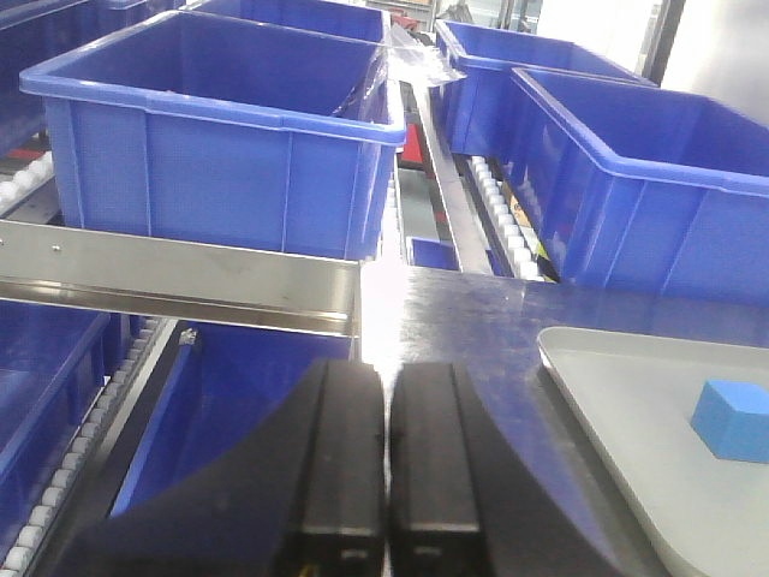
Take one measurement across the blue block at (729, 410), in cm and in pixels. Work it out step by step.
Real size: about 4.8 cm
Edge pixels: (729, 381), (729, 459)
Size in pixels = 459 - 381 = 78 px
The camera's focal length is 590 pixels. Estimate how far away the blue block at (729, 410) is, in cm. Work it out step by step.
Depth = focal length * real size / size in pixels = 590 * 4.8 / 78 = 36.3 cm
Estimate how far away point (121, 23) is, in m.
1.075
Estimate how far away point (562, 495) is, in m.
0.328
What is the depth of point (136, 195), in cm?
59.1
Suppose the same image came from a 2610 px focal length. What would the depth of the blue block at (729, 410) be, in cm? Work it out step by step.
Depth = focal length * real size / size in pixels = 2610 * 4.8 / 78 = 160.6 cm
